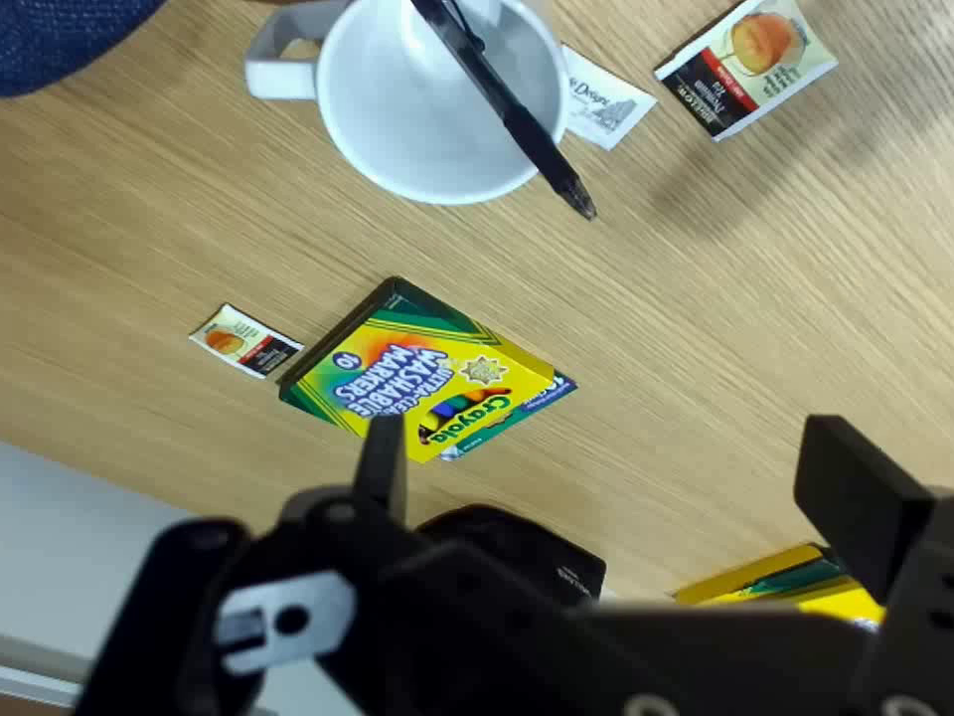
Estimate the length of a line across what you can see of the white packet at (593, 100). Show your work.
Physical size ≈ 3.6 cm
Edge pixels: (574, 135), (610, 72)
Apparent size = √((610 - 574)² + (135 - 72)²) = 73 px
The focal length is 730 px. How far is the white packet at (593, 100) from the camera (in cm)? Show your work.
Distance = focal length · physical size / apparent size = 730 · 3.6 / 73 = 36.0 cm
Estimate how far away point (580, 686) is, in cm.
7.2
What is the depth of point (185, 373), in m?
0.576
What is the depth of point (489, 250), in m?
0.453
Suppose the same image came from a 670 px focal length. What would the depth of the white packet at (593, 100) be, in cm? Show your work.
Distance = focal length · physical size / apparent size = 670 · 3.6 / 73 = 33.0 cm
